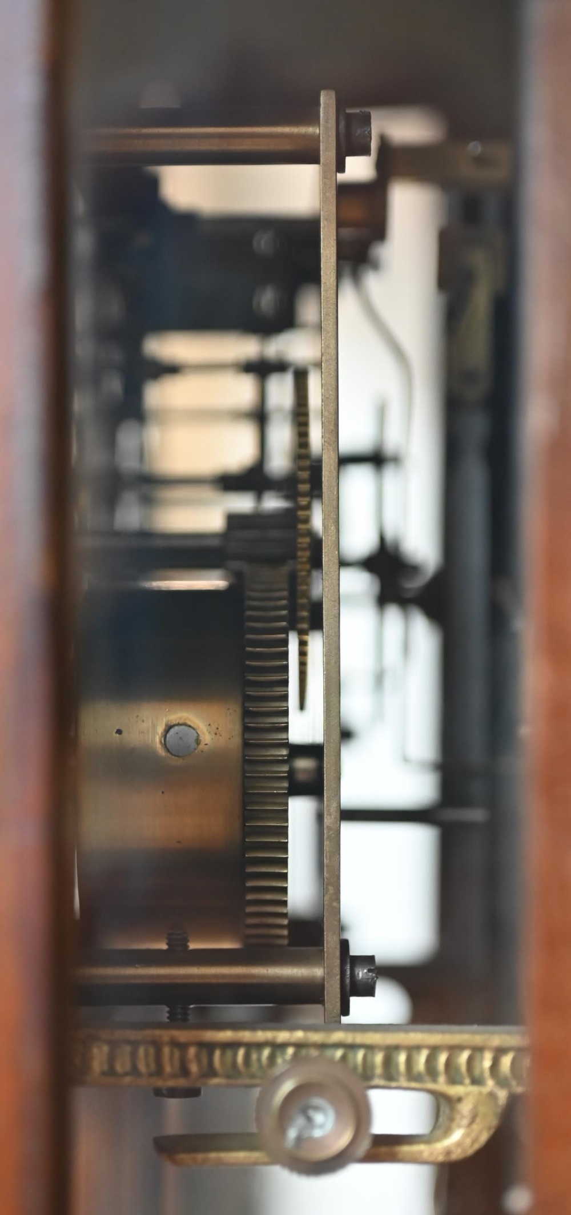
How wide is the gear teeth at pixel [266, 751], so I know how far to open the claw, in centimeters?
around 0.6 cm
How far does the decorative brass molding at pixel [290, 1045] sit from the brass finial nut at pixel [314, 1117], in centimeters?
around 1.4 cm
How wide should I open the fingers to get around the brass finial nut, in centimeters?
around 1.4 cm
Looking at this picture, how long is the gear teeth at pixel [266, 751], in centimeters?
around 5.4 cm
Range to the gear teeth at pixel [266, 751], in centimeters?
around 24.6 cm
